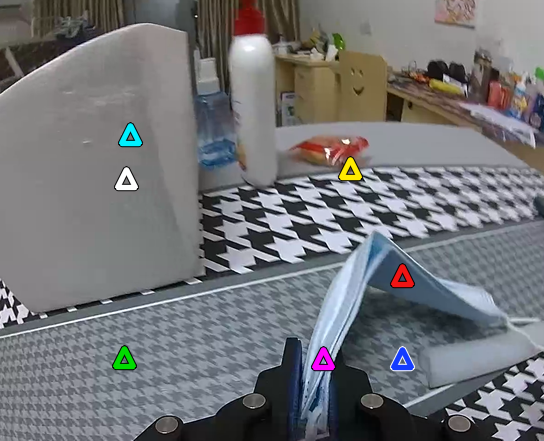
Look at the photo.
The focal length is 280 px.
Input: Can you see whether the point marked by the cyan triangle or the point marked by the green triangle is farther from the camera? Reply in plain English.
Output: The farther one is the point marked by the green triangle.
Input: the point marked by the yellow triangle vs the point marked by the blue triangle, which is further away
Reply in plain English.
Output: The point marked by the yellow triangle is farther.
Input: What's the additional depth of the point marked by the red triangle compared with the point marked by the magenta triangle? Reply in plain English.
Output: Roughly 3.0 cm farther from the camera.
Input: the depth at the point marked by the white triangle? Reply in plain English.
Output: Its depth is about 13.3 cm.
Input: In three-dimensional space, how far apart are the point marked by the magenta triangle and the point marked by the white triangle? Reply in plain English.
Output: It's about 12.6 cm.
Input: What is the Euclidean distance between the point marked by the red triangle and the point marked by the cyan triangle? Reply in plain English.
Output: Estimated: 14.6 cm.
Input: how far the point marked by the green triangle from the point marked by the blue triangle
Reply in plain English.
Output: 16.3 cm or so.
